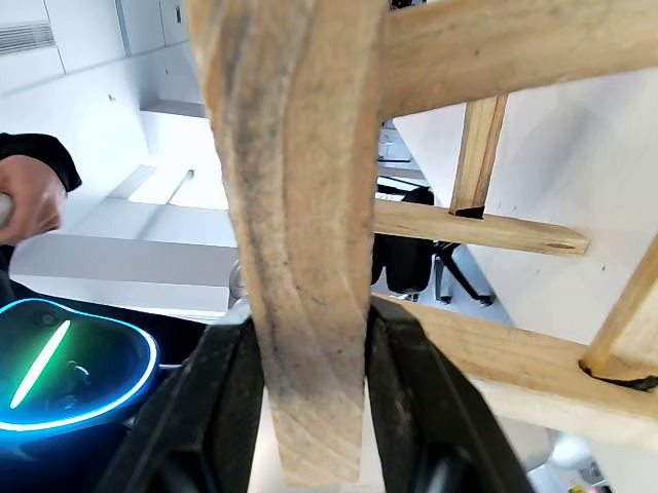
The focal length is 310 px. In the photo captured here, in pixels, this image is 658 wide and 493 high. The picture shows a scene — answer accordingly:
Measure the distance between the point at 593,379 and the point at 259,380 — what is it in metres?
0.12

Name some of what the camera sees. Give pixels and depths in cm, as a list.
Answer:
- crossbars (478,232): 21.7 cm

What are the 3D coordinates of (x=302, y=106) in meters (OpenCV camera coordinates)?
(-0.004, -0.032, 0.060)

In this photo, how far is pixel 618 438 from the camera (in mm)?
108

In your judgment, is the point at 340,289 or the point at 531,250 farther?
the point at 531,250

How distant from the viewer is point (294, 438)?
10.3cm

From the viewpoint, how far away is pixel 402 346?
68 millimetres

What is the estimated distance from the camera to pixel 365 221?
68 mm

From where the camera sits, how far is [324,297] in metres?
0.07

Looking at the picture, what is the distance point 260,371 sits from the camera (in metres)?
0.08

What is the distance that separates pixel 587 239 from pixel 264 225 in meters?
0.25

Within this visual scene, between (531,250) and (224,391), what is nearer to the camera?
(224,391)

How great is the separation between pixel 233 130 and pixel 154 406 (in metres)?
0.06

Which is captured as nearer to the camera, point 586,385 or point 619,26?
point 619,26

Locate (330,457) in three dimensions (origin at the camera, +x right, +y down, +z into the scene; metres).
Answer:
(0.002, 0.064, 0.109)

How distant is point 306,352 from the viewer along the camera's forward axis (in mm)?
82

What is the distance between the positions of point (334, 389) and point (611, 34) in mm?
109

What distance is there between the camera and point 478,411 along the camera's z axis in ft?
0.20
